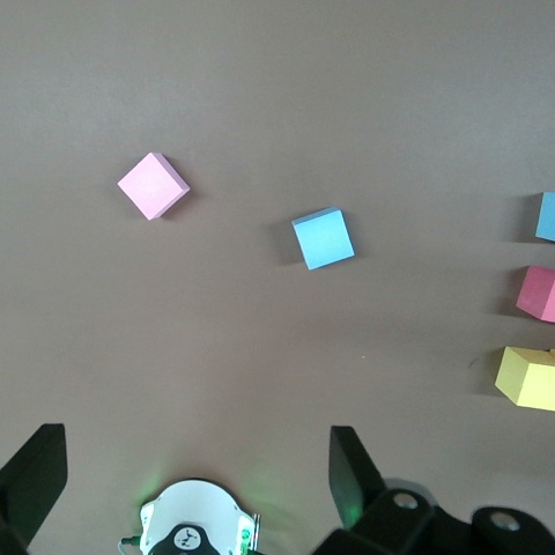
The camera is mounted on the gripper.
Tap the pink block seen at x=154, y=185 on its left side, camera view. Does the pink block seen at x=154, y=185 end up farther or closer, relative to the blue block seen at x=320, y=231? closer
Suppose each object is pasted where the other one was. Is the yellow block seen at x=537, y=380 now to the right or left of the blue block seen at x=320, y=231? left
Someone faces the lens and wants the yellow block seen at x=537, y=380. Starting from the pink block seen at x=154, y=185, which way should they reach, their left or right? left
